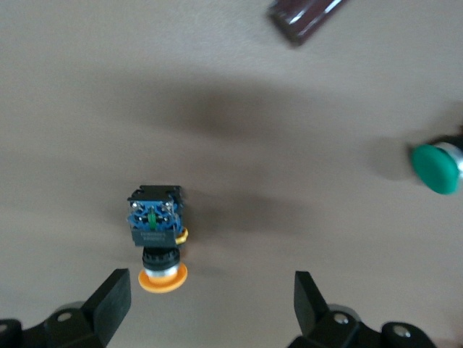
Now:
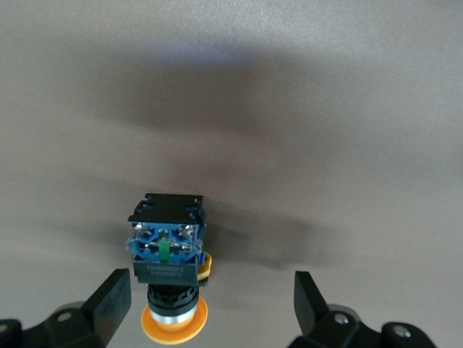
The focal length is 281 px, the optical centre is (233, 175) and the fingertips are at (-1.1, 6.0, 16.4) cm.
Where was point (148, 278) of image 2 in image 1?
[142, 242]
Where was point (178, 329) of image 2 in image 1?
[163, 281]
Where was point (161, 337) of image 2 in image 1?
[152, 286]
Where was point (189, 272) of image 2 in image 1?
[170, 236]
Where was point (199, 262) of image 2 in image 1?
[177, 230]
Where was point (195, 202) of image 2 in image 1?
[174, 189]
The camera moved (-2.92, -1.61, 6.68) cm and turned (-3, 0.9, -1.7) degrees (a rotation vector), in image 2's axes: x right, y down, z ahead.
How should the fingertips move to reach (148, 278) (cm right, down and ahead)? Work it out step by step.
Same point in image 1: (142, 242)
Lens distortion: small
With the camera's turn undone = (142, 242) rotated by (3, -0.9, 1.7) degrees = (136, 224)
Shift in y = 224 - 278 = -54 px
Pixels from centre = 224 - 175 = 49 px
Depth = (focal length * move down - pixels from centre * move ahead) / shift = (281 * (-1.61) - 49 * 6.68) / (-54) = (-452.41 - 327.32) / (-54) = -779.73 / (-54) = 14.4 cm
Right of the camera = (x - centre x) * depth / focal length = (148 - 233) * 14.4 / 281 = -4.4 cm
Down from the camera = (y - centre y) * depth / focal length = (278 - 175) * 14.4 / 281 = 5.3 cm
From the fingertips = (right, down, depth) - fingertips = (-4.4, 5.3, 14.4) - (-1.1, 6.0, 16.4) = (-3.3, -0.7, -2.0) cm
If I closed now, would that point be between the fingertips? maybe
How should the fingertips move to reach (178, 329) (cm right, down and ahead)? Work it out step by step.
Same point in image 1: (163, 281)
Lens distortion: small
With the camera's turn undone = (163, 281) rotated by (3, -0.9, 1.7) degrees = (157, 263)
Shift in y = 263 - 329 = -66 px
Pixels from centre = 263 - 175 = 88 px
Depth = (focal length * move down - pixels from centre * move ahead) / shift = (281 * (-1.61) - 88 * 6.68) / (-66) = (-452.41 - 587.84) / (-66) = -1040.25 / (-66) = 15.8 cm
Right of the camera = (x - centre x) * depth / focal length = (178 - 233) * 15.8 / 281 = -3.1 cm
Down from the camera = (y - centre y) * depth / focal length = (329 - 175) * 15.8 / 281 = 8.7 cm
From the fingertips = (right, down, depth) - fingertips = (-3.1, 8.7, 15.8) - (-1.1, 6.0, 16.4) = (-2.0, 2.7, -0.6) cm
If I closed now, would that point be between the fingertips? no
